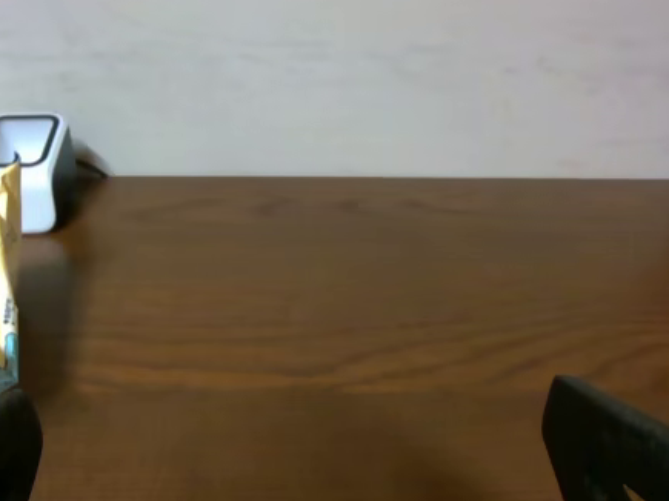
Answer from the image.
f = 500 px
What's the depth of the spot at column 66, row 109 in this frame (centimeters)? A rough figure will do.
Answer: 53
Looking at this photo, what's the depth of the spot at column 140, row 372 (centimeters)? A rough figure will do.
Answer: 32
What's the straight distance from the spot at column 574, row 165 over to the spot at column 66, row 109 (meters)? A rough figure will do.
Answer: 0.61
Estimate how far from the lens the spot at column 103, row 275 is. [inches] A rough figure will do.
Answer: 16
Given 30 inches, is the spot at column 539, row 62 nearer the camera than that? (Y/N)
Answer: Y
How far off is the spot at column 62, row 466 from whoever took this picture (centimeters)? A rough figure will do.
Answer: 26
